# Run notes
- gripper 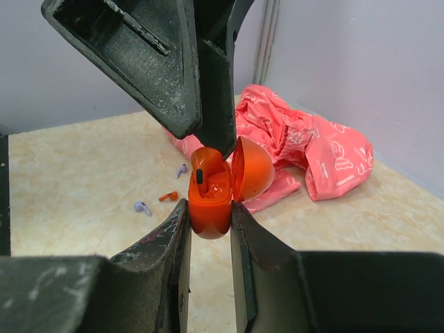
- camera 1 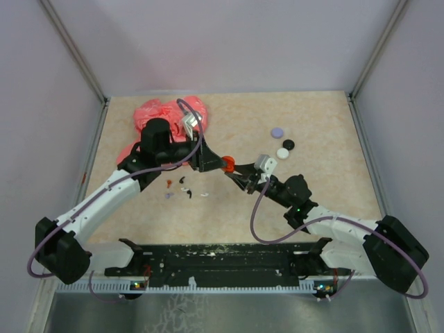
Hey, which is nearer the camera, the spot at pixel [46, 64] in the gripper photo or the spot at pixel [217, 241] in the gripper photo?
the spot at pixel [217, 241] in the gripper photo
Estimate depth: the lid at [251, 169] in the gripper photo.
approx. 0.118 m
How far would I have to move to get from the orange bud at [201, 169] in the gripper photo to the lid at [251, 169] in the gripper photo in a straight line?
approx. 0.022 m
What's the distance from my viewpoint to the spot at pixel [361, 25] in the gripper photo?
approx. 0.591 m
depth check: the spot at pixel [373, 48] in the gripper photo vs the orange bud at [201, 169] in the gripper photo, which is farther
the spot at pixel [373, 48] in the gripper photo
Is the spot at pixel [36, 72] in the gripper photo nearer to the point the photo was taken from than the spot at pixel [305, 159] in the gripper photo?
no
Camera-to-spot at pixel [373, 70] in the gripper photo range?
approx. 0.597 m
